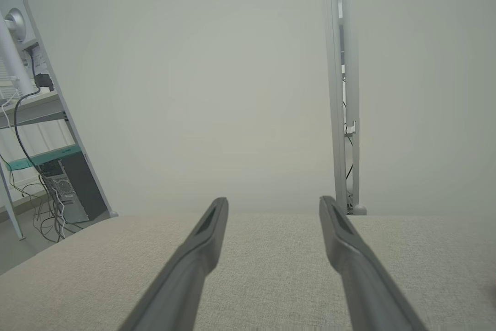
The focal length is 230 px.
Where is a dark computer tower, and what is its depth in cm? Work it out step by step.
Location: (70, 182)
Opposite edges: (59, 158), (86, 221)
Span in the image = sqrt((86 - 59)^2 + (221 - 158)^2) = 69 px
Real span ≈ 41.0 cm
Depth = focal length * real span / span in the image = 230 * 41.0 / 69 = 136.7 cm
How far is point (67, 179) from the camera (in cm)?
131.7
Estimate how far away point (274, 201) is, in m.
0.78
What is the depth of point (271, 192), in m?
0.77
